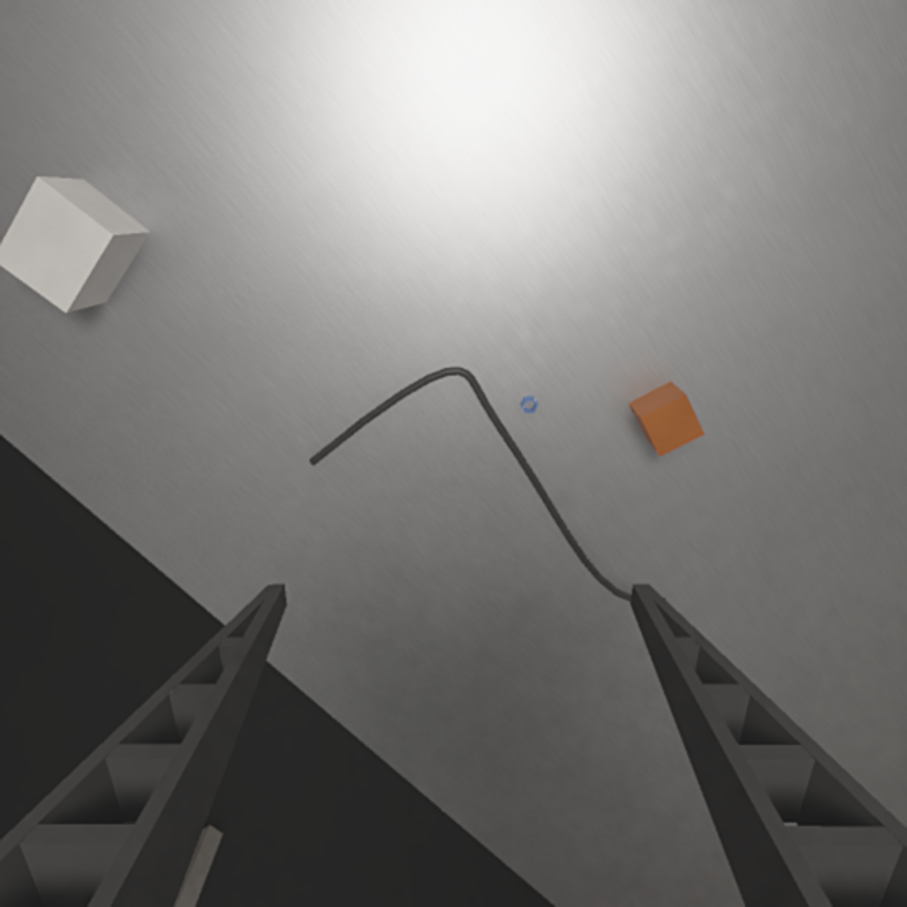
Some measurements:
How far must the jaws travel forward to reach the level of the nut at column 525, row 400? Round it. 10in
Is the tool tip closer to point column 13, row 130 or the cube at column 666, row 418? the cube at column 666, row 418
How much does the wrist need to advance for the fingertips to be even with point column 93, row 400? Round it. 10in
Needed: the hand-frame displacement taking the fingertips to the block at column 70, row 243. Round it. left 8in, up 3in, forward 8in
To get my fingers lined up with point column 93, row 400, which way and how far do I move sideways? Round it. left 9in
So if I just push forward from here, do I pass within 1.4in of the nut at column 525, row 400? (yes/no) no
